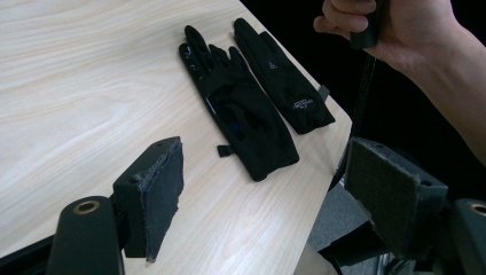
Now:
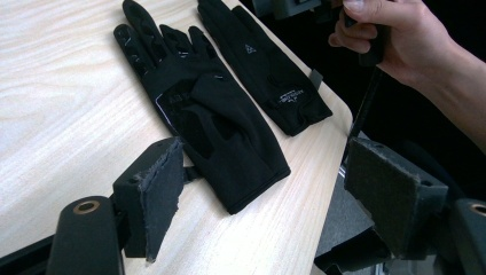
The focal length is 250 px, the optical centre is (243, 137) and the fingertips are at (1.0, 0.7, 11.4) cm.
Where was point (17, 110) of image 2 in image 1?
[124, 96]
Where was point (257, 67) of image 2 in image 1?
[277, 79]
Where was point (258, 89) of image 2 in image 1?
[277, 97]
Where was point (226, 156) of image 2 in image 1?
[253, 141]
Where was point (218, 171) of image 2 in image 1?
[247, 151]
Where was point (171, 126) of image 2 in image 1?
[216, 116]
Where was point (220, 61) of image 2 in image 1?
[250, 73]
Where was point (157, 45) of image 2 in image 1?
[208, 59]
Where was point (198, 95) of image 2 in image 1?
[235, 96]
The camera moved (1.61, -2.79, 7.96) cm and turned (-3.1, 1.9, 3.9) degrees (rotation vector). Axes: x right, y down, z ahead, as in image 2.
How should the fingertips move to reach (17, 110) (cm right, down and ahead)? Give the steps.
Same point in image 1: (124, 96)
Lens distortion: small
Corrected for the turn = (124, 96) rotated by (3.1, -1.9, -3.9) degrees = (109, 90)
Parallax in x = 109 − 17 = 92 px
Pixels from centre = 109 − 243 = -134 px
Depth = (focal length × move right − pixels from centre × move ahead) / parallax = (250 × 1.61 − (-134) × 7.96) / 92 = (402.5 − (-1066.64)) / 92 = 1469.14 / 92 = 16.0 cm
Right of the camera ≈ -14.6 cm
Down from the camera ≈ -1.8 cm
From the fingertips = (right, down, depth) − fingertips = (-14.6, -1.8, 16.0) − (1.0, 0.7, 11.4) = (-15.6, -2.5, 4.6) cm
If I closed now, would that point be between the fingertips? no
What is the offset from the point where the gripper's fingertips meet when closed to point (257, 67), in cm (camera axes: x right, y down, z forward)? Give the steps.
Same point in image 1: (277, 79)
Lens distortion: small
Corrected for the turn = (277, 79) rotated by (3.1, -1.9, -3.9) degrees = (265, 63)
Parallax in x = 265 − 257 = 8 px, too small to triangulate
Depth by eye ≈ 29.2 cm
Right of the camera = (x − centre x) × depth / focal length = (257 − 243) × 29.2 / 250 = 1.6 cm
Down from the camera = (y − centre y) × depth / focal length = (67 − 137) × 29.2 / 250 = -8.2 cm
From the fingertips = (right, down, depth) − fingertips = (1.6, -8.2, 29.2) − (1.0, 0.7, 11.4) = (0.6, -8.9, 17.8) cm
If I closed now, would that point be between the fingertips? no
